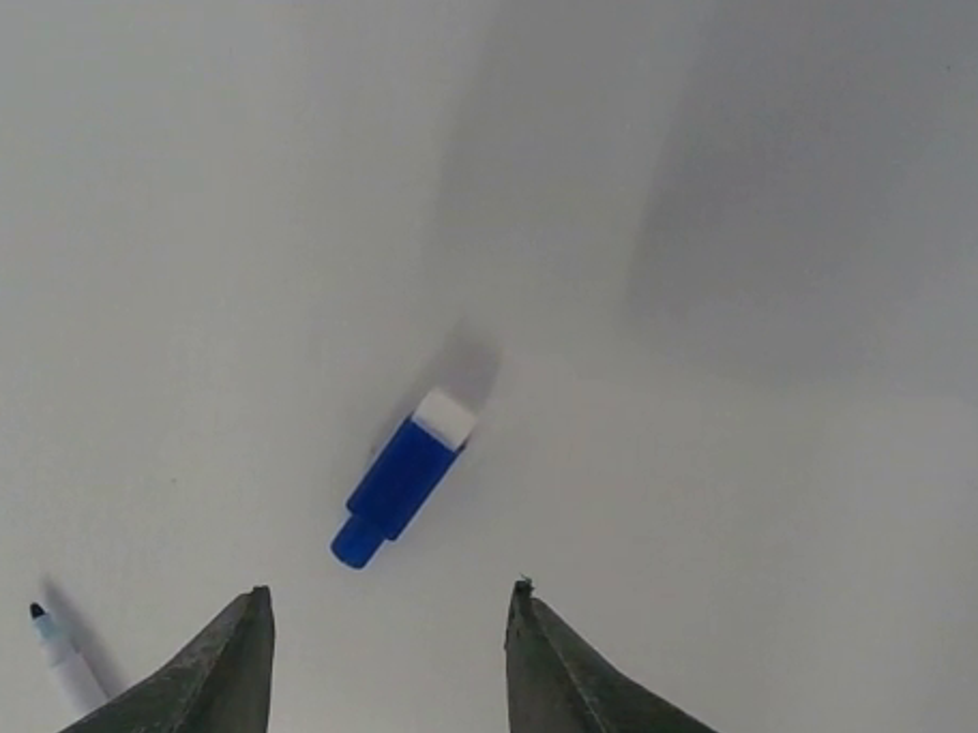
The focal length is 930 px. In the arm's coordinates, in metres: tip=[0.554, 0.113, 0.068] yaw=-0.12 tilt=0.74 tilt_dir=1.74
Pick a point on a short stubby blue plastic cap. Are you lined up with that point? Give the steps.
Short stubby blue plastic cap: at (357, 543)
Going straight down, the gripper lands at: (450, 537)
Gap right in the picture ~ -0.018 m
Gap up in the picture ~ 0.000 m
Picture right, in the arm's axes = (cos(yaw), sin(yaw)) = (cos(-0.12), sin(-0.12)) = (0.993, -0.120)
Picture up, in the arm's axes = (-sin(yaw), cos(yaw)) = (0.120, 0.993)
Move = gap right * picture right + gap up * picture up = -0.018 * (0.993, -0.120) + 0.000 * (0.120, 0.993) = (-0.018, 0.002) m
New position = tip + move = (0.554, 0.113) + (-0.018, 0.002) = (0.536, 0.115) m
Length of the move = sqrt((-0.018)**2 + 0.002**2) = 0.018 m
Lined up (within 0.02 m)? 0.018 < 0.02, so yes
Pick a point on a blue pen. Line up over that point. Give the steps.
Blue pen: at (415, 459)
Going straight down, the gripper lands at: (450, 537)
Gap right in the picture ~ -0.005 m
Gap up in the picture ~ 0.018 m
Picture right, in the arm's axes = (cos(yaw), sin(yaw)) = (cos(-0.12), sin(-0.12)) = (0.993, -0.120)
Picture up, in the arm's axes = (-sin(yaw), cos(yaw)) = (0.120, 0.993)
Move = gap right * picture right + gap up * picture up = -0.005 * (0.993, -0.120) + 0.018 * (0.120, 0.993) = (-0.003, 0.018) m
New position = tip + move = (0.554, 0.113) + (-0.003, 0.018) = (0.551, 0.131) m
Length of the move = sqrt((-0.003)**2 + 0.018**2) = 0.018 m
Lined up to begin with (within 0.02 m)? 0.018 < 0.02, so yes
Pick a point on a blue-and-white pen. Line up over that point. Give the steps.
Blue-and-white pen: at (73, 674)
Going straight down, the gripper lands at: (450, 537)
Gap right in the picture ~ -0.093 m
Gap up in the picture ~ -0.040 m
Picture right, in the arm's axes = (cos(yaw), sin(yaw)) = (cos(-0.12), sin(-0.12)) = (0.993, -0.120)
Picture up, in the arm's axes = (-sin(yaw), cos(yaw)) = (0.120, 0.993)
Move = gap right * picture right + gap up * picture up = -0.093 * (0.993, -0.120) + (-0.040) * (0.120, 0.993) = (-0.097, -0.029) m
New position = tip + move = (0.554, 0.113) + (-0.097, -0.029) = (0.457, 0.084) m
Length of the move = sqrt((-0.097)**2 + (-0.029)**2) = 0.101 m
Lined up to begin with (within 0.02 m)? 0.101 >= 0.02, so no
